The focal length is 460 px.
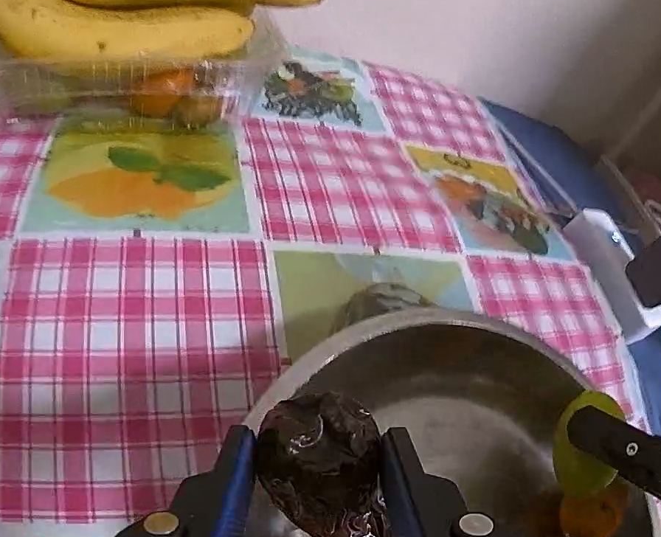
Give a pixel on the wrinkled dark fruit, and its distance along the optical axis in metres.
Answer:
(325, 477), 0.098 metres

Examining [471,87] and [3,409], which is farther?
[471,87]

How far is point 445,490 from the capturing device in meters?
0.084

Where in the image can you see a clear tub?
(128,79)

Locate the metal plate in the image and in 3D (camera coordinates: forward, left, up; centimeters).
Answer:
[460,337], at (20.2, -6.0, -3.1)

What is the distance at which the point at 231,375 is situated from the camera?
0.179m

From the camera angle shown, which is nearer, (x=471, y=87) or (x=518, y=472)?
(x=518, y=472)

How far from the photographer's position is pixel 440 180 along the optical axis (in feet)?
1.055

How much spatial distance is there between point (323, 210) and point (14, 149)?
185 mm

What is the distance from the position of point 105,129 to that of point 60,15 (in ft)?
0.260

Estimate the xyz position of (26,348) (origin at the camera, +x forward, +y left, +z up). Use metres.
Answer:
(0.152, 0.123, -0.029)

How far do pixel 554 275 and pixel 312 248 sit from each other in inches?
7.06

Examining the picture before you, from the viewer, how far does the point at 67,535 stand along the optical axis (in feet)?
0.393

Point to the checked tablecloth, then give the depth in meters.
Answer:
[128,330], 0.173 meters

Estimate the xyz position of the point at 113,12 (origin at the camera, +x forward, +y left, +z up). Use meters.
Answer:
(0.228, 0.131, 0.165)

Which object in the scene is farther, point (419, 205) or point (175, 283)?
point (419, 205)

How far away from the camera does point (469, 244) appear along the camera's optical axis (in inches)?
10.90

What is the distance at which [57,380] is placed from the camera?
0.151 meters

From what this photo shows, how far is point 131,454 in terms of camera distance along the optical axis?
0.484 feet

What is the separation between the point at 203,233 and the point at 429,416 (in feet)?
0.453

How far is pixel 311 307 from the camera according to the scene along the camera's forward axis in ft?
0.685
